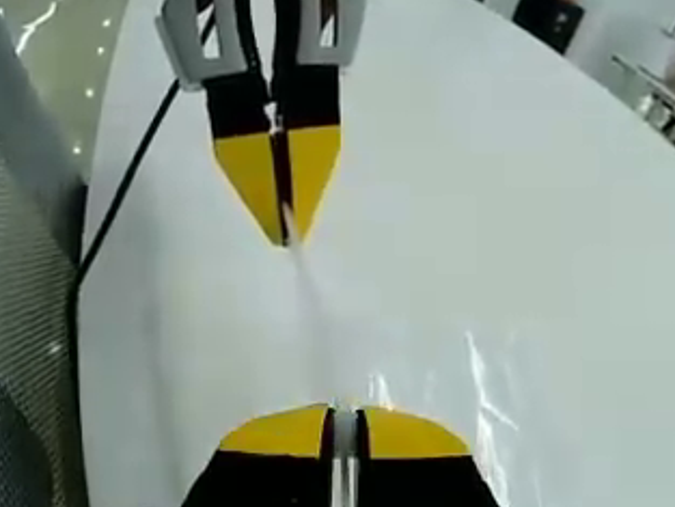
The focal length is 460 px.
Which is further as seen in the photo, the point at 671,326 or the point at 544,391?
the point at 671,326

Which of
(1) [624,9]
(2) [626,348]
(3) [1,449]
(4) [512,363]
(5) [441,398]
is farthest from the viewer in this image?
(1) [624,9]

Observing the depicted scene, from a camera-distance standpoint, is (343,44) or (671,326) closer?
(343,44)

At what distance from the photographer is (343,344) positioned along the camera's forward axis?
0.865 ft

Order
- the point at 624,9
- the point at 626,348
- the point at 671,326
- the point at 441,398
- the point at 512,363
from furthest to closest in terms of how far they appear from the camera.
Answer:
the point at 624,9
the point at 671,326
the point at 626,348
the point at 512,363
the point at 441,398

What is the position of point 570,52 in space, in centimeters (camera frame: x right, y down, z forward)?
(134.4, -110.1, 218.6)

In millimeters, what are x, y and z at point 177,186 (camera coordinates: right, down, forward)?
(-114, -45, 310)

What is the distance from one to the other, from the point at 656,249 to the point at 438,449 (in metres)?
0.543

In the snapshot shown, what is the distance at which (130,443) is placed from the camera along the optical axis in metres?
0.184

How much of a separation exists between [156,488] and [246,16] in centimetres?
19.9

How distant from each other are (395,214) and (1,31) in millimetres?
321

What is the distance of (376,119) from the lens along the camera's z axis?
18.65 inches

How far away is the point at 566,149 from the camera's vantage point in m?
0.604

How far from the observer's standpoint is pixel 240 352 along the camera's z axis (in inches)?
9.38

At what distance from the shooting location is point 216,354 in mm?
233

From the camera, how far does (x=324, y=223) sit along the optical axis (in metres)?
0.332

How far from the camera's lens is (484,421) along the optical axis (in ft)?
0.821

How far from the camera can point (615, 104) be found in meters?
0.995

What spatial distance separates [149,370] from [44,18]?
2.812m

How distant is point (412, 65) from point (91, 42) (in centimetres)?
210.6

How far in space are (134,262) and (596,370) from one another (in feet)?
1.088

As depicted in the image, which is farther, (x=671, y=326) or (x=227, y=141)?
(x=671, y=326)

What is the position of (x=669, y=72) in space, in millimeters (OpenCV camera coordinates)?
(1845, -919, 1887)
